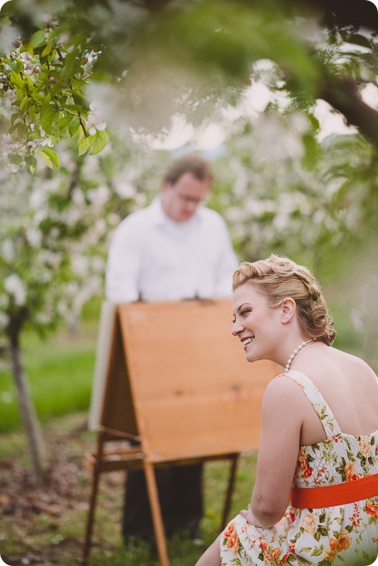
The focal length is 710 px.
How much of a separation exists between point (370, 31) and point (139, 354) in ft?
6.46

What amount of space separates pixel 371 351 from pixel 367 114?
1.63 metres

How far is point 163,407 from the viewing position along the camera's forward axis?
3357 millimetres

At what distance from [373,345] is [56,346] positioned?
9655 millimetres

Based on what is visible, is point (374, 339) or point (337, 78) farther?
point (374, 339)

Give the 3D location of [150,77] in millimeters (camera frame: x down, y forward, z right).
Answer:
(-510, 1752, -95)

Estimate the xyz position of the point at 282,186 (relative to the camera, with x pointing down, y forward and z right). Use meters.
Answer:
(-0.91, 6.64, 0.88)

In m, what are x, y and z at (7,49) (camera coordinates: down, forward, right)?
(-0.68, 2.06, -0.53)

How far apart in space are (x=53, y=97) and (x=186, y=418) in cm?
183

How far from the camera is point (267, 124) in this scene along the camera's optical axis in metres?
2.28

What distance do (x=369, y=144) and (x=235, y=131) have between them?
116cm

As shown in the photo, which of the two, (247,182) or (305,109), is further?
(247,182)

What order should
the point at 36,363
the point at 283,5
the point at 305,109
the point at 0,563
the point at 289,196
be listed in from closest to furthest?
the point at 283,5 < the point at 305,109 < the point at 0,563 < the point at 289,196 < the point at 36,363

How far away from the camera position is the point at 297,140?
2281 millimetres

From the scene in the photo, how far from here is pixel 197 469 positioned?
4234mm

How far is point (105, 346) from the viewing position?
12.0ft

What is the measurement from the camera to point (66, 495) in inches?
210

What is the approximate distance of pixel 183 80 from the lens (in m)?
1.77

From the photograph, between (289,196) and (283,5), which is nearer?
(283,5)

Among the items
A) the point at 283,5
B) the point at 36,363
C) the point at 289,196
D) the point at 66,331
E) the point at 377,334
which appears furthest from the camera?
the point at 66,331

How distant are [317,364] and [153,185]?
195 inches

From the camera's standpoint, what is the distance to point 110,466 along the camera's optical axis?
3633mm

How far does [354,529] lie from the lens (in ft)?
6.44
